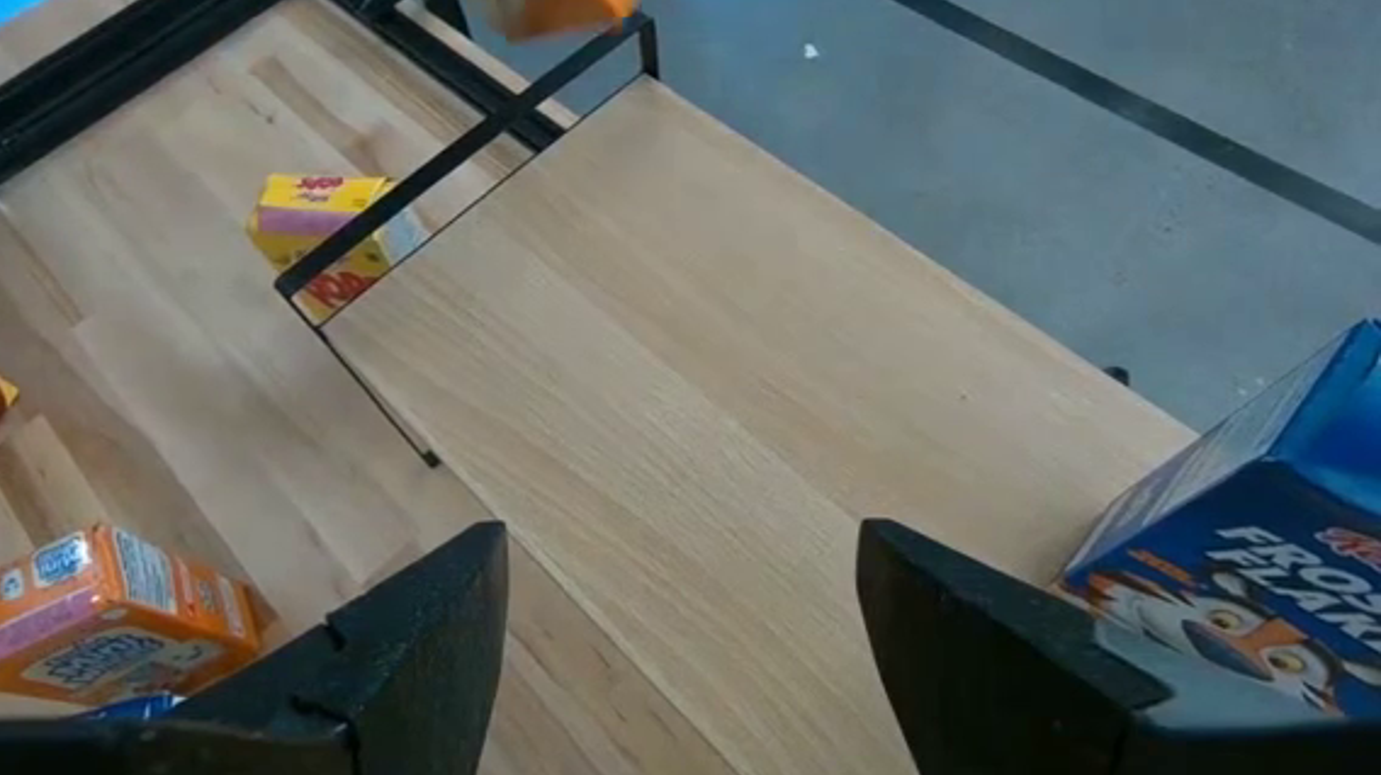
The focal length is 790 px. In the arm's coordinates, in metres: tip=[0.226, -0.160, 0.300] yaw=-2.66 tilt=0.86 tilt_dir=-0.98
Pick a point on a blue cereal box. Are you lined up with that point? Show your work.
Blue cereal box: pixel (1226, 559)
Spot straight below the gripper: (714, 717)
Error right in the picture ≈ 0.119 m
Error up in the picture ≈ 0.021 m
Picture right, in the arm's axes = (cos(yaw), sin(yaw)) = (cos(-2.66), sin(-2.66)) = (-0.886, -0.463)
Picture up, in the arm's axes = (-sin(yaw), cos(yaw)) = (0.463, -0.886)
Move = error right × picture right + error up × picture up = 0.119 × (-0.886, -0.463) + 0.021 × (0.463, -0.886) = (-0.096, -0.074) m
New position = tip + move = (0.226, -0.160) + (-0.096, -0.074) = (0.130, -0.234) m
Distance to move = √((-0.096)² + (-0.074)²) = 0.121 m
Lined up (within 0.02 m)? 0.121 ≥ 0.02, so no
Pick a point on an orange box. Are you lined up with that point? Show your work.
Orange box: pixel (98, 623)
Spot straight below the gripper: (714, 717)
Error right in the picture ≈ -0.255 m
Error up in the picture ≈ 0.042 m
Picture right, in the arm's axes = (cos(yaw), sin(yaw)) = (cos(-2.66), sin(-2.66)) = (-0.886, -0.463)
Picture up, in the arm's axes = (-sin(yaw), cos(yaw)) = (0.463, -0.886)
Move = error right × picture right + error up × picture up = -0.255 × (-0.886, -0.463) + 0.042 × (0.463, -0.886) = (0.245, 0.081) m
New position = tip + move = (0.226, -0.160) + (0.245, 0.081) = (0.471, -0.079) m
Distance to move = √(0.245² + 0.081²) = 0.258 m
Lined up (within 0.02 m)? 0.258 ≥ 0.02, so no
